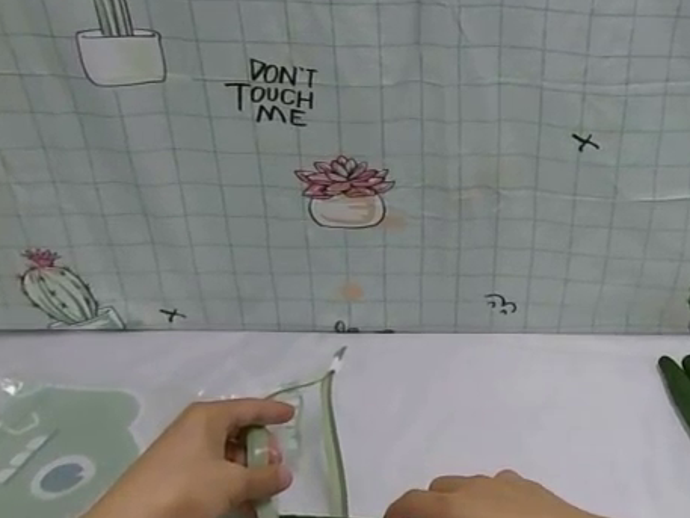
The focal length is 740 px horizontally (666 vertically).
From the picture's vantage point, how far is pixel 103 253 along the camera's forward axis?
0.70 m

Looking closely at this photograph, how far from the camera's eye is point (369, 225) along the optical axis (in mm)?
664

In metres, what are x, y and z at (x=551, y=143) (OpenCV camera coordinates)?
(0.173, -0.108, 0.595)

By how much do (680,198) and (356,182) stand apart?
0.937 ft

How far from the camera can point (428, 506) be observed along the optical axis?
490 mm

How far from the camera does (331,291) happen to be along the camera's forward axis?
72.0cm

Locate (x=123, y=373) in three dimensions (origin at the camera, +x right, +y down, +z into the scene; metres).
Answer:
(-0.190, 0.107, 0.715)

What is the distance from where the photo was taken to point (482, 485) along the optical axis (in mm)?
484

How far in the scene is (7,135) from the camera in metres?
0.61

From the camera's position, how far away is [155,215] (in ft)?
2.18

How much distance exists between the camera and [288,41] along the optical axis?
1.805 feet

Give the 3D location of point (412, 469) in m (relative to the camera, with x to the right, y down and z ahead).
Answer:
(0.057, 0.181, 0.616)

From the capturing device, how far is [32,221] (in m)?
0.67
